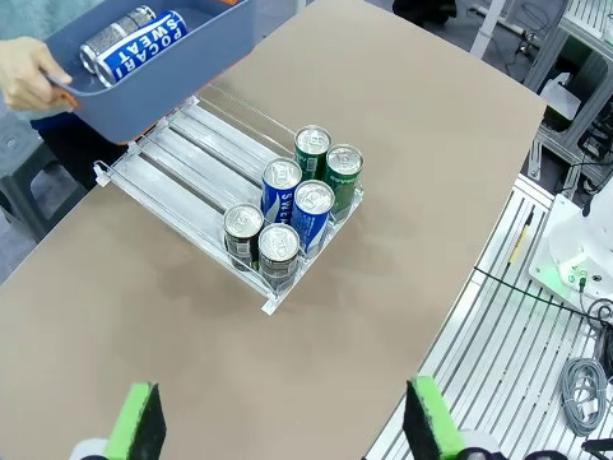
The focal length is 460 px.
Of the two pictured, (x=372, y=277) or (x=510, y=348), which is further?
(x=510, y=348)

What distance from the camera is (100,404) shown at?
22.26 inches

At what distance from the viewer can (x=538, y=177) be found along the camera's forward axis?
6.220ft

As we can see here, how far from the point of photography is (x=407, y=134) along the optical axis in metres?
0.839

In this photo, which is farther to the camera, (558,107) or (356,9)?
(558,107)

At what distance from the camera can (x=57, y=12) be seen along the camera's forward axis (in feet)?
2.052

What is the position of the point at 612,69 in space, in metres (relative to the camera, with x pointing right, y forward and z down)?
(1.208, 1.451, -0.639)

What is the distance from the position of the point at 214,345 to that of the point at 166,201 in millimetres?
250

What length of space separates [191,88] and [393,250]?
1.296 ft

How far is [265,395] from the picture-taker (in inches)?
23.62

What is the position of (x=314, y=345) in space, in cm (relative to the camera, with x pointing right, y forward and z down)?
(1.2, 64.0, 16.5)

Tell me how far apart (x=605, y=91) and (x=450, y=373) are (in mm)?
1478

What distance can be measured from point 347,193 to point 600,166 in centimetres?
180.3

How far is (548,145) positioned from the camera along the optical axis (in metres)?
1.929

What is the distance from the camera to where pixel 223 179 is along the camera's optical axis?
29.49 inches

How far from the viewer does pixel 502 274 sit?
0.864m

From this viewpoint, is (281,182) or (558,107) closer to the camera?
(281,182)

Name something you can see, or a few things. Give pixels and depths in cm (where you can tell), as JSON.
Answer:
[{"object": "brown counter", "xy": [423, 126], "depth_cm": 85.2}, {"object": "blue lettered can", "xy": [151, 38], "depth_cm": 60.8}, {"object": "blue bin", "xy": [168, 89], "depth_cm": 59.2}, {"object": "clear dispenser", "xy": [182, 159]}]
